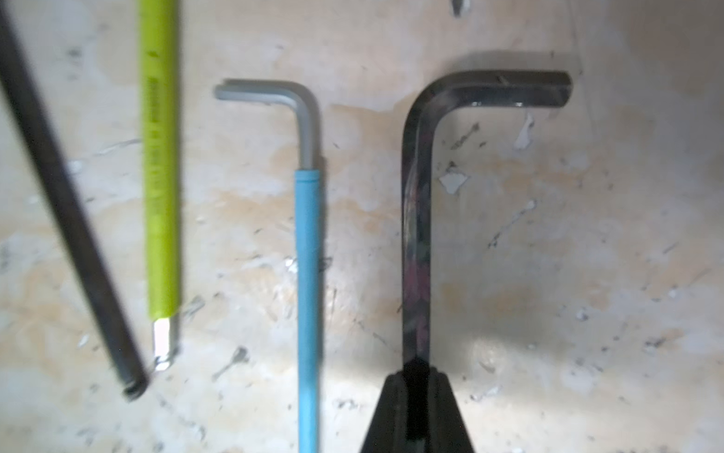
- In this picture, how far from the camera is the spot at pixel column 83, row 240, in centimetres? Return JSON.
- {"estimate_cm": 11.6}
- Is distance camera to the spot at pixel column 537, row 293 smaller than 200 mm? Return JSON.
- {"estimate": true}
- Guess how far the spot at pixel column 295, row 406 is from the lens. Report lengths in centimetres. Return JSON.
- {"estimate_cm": 11.9}
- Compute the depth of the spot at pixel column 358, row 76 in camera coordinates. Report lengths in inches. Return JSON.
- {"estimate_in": 3.5}
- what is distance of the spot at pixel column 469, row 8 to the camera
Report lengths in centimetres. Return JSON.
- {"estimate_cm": 8.0}
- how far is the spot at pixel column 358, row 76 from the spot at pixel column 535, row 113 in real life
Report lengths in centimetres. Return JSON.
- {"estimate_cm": 5.2}
